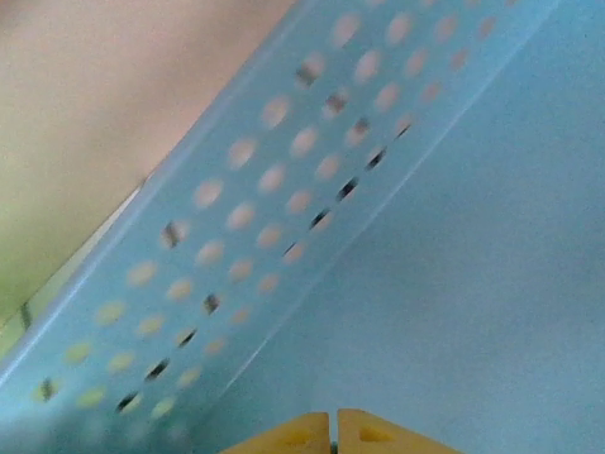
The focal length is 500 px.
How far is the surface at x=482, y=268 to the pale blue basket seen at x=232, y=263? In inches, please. 3 in
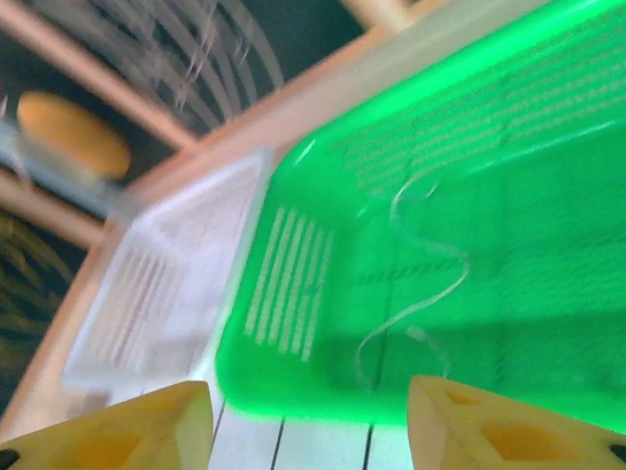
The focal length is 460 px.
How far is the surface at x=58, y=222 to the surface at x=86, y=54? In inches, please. 13 in
